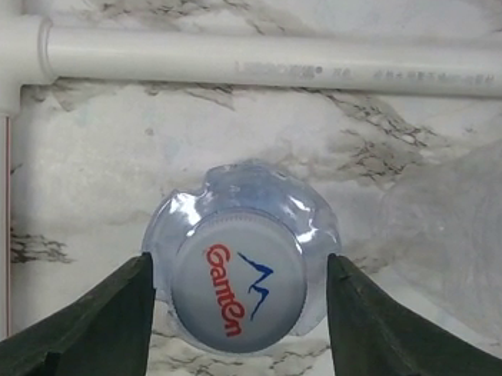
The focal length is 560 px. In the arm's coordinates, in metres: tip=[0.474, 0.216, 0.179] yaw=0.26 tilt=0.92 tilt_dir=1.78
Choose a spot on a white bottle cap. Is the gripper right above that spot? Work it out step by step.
White bottle cap: at (238, 285)
Where the gripper would land: (238, 270)
Gap right in the picture ~ 0.000 m
Gap up in the picture ~ -0.001 m
Picture right, in the arm's axes = (cos(yaw), sin(yaw)) = (cos(0.26), sin(0.26)) = (0.966, 0.257)
Picture up, in the arm's axes = (-sin(yaw), cos(yaw)) = (-0.257, 0.966)
Move = gap right * picture right + gap up * picture up = 0.000 * (0.966, 0.257) + (-0.001) * (-0.257, 0.966) = (0.000, -0.001) m
Goal = tip + move = (0.474, 0.216) + (0.000, -0.001) = (0.474, 0.215) m
Distance to move = sqrt(0.000**2 + (-0.001)**2) = 0.001 m
Lined up (within 0.02 m)? 0.001 < 0.02, so yes
